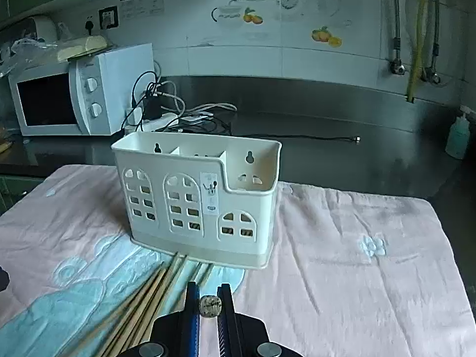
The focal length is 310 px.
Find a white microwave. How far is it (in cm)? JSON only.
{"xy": [82, 96], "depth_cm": 77.2}
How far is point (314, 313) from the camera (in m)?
0.306
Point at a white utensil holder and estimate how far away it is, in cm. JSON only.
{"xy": [200, 195], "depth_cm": 33.5}
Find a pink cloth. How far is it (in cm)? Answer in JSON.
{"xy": [393, 311], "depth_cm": 28.9}
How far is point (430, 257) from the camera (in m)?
0.350
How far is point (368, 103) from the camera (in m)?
0.861
